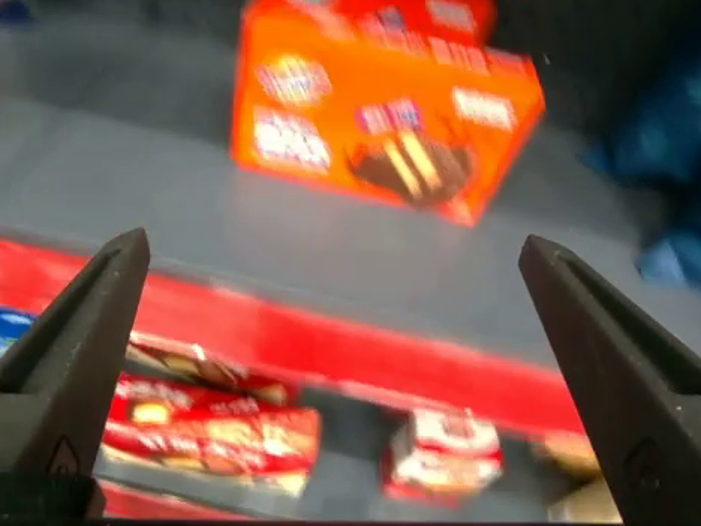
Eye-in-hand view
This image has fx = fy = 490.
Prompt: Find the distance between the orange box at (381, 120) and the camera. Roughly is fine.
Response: ~31cm

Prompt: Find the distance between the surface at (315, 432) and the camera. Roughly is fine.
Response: ~54cm

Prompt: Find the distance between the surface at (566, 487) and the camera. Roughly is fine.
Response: ~70cm

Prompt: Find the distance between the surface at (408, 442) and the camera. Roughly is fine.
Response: ~58cm

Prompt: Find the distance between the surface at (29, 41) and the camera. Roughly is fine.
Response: ~39cm

